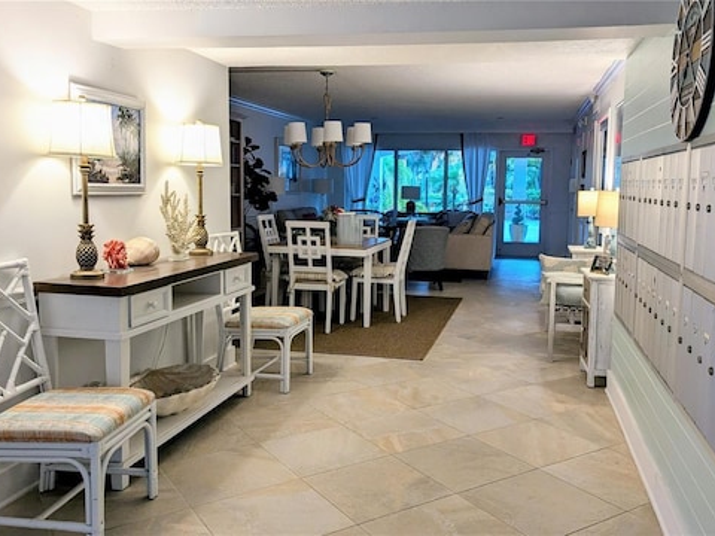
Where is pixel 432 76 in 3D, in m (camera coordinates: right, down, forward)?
(0.72, -1.83, 6.44)

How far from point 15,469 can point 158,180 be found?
5.63 feet

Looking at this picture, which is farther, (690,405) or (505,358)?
(505,358)

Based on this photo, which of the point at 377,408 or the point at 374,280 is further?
the point at 374,280

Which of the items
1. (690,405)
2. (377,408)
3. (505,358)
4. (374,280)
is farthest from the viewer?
(374,280)

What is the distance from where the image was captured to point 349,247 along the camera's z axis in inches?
239

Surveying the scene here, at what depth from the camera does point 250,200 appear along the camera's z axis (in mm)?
8785

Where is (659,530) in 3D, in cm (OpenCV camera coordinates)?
(112, 98, 247)

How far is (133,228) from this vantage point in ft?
11.9

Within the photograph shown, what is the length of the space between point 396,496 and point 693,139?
5.81 feet

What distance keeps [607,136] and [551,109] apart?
2990mm

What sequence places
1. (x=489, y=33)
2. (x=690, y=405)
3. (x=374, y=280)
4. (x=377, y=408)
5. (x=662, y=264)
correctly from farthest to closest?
1. (x=374, y=280)
2. (x=377, y=408)
3. (x=489, y=33)
4. (x=662, y=264)
5. (x=690, y=405)

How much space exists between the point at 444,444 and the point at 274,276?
10.5 feet

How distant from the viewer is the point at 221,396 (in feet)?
12.1

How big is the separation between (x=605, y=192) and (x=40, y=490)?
3.85 meters

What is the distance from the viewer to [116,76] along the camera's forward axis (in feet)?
11.3

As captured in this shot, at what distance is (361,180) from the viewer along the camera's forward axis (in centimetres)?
1300

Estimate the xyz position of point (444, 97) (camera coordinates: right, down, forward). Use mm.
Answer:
(1038, -2025, 7979)

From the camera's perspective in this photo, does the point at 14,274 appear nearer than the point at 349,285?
Yes

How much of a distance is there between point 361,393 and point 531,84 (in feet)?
13.3

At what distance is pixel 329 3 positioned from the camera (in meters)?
3.15

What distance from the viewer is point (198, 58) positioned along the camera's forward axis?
169 inches

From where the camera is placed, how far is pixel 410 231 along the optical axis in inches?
253
